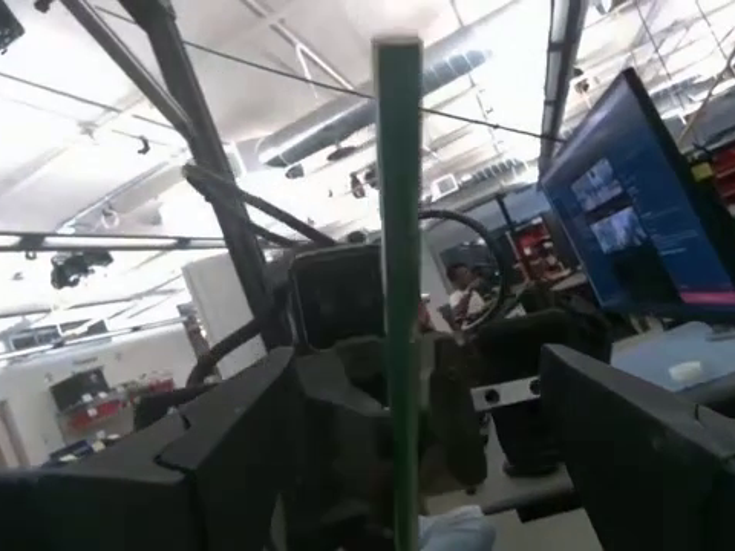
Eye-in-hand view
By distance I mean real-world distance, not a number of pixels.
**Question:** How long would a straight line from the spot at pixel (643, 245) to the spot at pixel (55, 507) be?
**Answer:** 108.0 centimeters

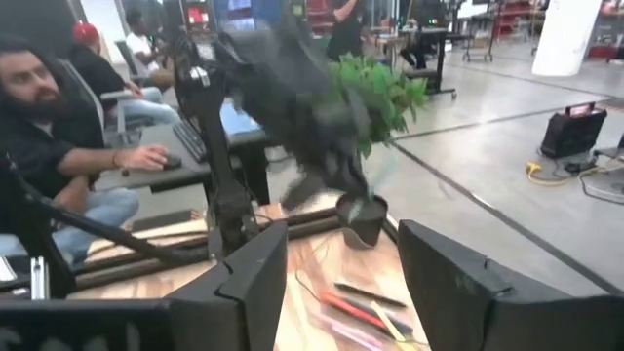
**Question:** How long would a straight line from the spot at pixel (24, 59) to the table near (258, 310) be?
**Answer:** 148.4 centimeters

